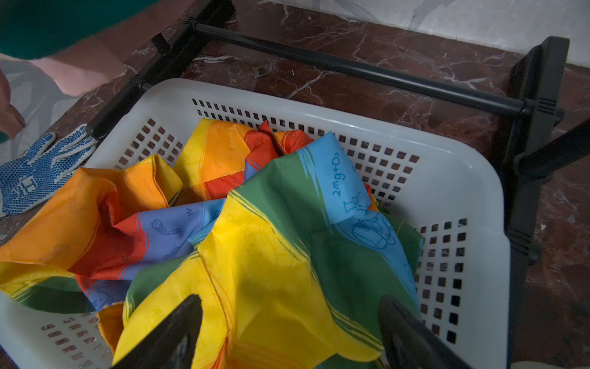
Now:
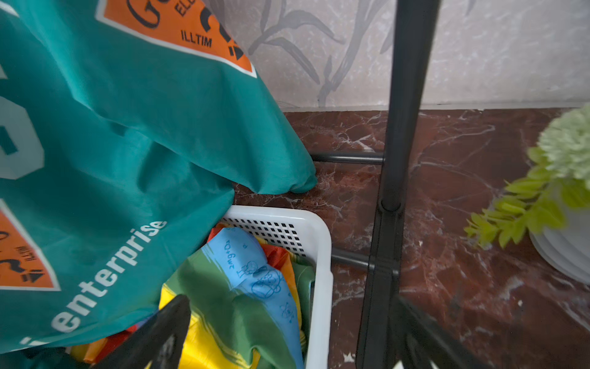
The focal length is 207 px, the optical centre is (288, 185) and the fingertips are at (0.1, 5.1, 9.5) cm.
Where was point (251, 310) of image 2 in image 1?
[368, 262]
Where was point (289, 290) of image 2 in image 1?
[400, 245]
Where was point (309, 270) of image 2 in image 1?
[407, 225]
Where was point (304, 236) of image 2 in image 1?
[420, 179]
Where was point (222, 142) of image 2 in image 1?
out of view
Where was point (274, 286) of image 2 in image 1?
[385, 235]
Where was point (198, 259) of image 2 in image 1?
[291, 167]
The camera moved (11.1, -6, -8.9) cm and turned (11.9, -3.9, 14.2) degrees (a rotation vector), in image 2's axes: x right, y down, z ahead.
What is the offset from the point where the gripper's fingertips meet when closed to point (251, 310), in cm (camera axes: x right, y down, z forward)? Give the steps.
Same point in image 1: (368, 262)
Lens distortion: small
Corrected for the turn = (368, 262) rotated by (-11.9, 3.9, -14.2) degrees = (418, 291)
Disparity in x = 418 - 251 = 167 px
Pixels from centre = 418 - 288 = 130 px
Depth = (focal length * move right - pixels from centre * move ahead) / disparity = (207 * 11.1 - 130 * (-8.9)) / 167 = (2297.7 - (-1157)) / 167 = 3454.7 / 167 = 20.7 cm
Right of the camera ~ -3.7 cm
Down from the camera ~ 11.7 cm
Offset = (right, down, depth) - fingertips = (-3.7, 11.7, 20.7) - (0.1, 5.1, 9.5) = (-3.8, 6.6, 11.2) cm
Between the fingers? no
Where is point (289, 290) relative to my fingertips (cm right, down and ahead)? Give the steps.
Same point in image 1: (400, 245)
Lens distortion: small
Corrected for the turn = (400, 245) rotated by (-11.9, 3.9, -14.2) degrees = (447, 263)
Disparity in x = 447 - 289 = 158 px
Pixels from centre = 447 - 288 = 159 px
Depth = (focal length * move right - pixels from centre * move ahead) / disparity = (207 * 11.1 - 159 * (-8.9)) / 158 = (2297.7 - (-1415.1)) / 158 = 3712.8 / 158 = 23.5 cm
Right of the camera ~ 0.1 cm
Down from the camera ~ 11.1 cm
Offset = (right, down, depth) - fingertips = (0.1, 11.1, 23.5) - (0.1, 5.1, 9.5) = (0.0, 6.0, 14.0) cm
Between the fingers? no
